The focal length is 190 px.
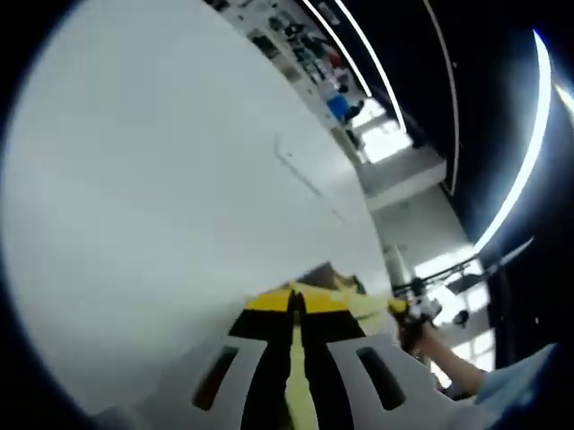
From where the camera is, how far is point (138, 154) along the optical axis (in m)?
0.098

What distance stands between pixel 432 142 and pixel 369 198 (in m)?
2.332

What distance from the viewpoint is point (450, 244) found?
3427mm

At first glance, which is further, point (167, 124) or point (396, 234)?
point (396, 234)

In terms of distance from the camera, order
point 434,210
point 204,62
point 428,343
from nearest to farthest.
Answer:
point 204,62 < point 428,343 < point 434,210

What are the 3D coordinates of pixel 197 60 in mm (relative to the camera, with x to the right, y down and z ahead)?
(-148, -229, 195)

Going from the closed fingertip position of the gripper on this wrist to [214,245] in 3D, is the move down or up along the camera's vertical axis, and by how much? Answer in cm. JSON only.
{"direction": "up", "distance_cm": 2.4}

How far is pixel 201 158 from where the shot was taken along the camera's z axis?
15.3cm

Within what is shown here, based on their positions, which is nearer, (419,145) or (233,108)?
(233,108)

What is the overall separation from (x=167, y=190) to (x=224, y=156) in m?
0.082

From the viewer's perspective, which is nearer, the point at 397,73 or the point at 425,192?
the point at 397,73

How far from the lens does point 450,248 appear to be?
338.9cm

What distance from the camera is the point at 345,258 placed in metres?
0.354

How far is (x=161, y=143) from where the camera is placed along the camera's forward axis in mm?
119

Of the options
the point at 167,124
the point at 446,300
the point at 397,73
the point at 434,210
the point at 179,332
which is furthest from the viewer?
the point at 434,210

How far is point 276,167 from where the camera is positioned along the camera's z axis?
10.51 inches

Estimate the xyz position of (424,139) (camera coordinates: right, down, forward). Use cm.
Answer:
(344.5, -187.8, 393.2)

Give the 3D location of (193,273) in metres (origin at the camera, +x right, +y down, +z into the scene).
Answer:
(-0.066, 0.041, 0.107)

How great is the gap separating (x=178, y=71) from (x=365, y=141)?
5749 millimetres

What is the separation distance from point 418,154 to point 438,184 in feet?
3.839

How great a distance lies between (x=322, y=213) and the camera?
0.342 meters

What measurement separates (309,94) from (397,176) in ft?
10.203

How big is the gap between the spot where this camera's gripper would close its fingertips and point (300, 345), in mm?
82

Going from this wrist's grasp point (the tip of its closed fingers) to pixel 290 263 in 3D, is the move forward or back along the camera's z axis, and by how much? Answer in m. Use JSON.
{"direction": "forward", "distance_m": 0.077}

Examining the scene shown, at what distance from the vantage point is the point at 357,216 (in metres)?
0.611

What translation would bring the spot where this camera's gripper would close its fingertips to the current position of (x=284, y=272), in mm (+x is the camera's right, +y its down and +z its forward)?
(-7, 13, 62)

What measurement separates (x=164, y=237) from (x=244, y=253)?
70 mm
